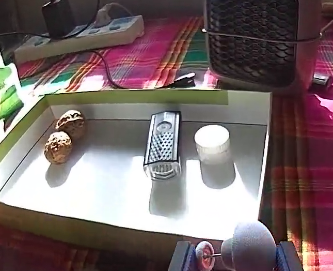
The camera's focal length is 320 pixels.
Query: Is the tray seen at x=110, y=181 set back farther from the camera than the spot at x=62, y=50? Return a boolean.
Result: False
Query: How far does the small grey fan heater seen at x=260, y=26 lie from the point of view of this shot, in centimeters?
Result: 26.6 cm
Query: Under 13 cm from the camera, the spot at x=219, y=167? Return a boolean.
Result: False
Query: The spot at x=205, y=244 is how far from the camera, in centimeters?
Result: 12.0 cm
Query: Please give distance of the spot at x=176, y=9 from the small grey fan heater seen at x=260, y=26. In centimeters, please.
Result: 38.9 cm
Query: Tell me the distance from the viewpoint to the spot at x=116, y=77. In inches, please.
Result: 16.0 in
